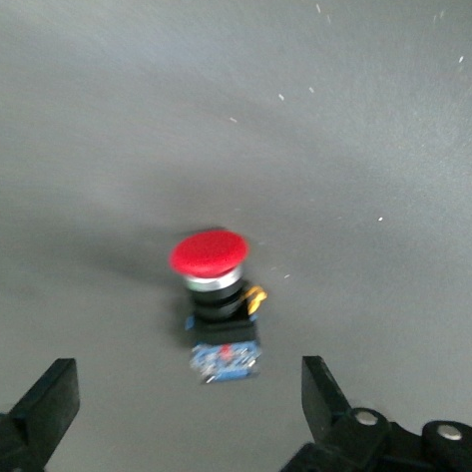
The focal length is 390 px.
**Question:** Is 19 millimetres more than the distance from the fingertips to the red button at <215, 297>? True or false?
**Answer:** False.

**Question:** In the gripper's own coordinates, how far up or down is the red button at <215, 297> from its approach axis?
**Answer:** 29 millimetres up.

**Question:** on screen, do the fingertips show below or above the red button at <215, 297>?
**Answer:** Below.

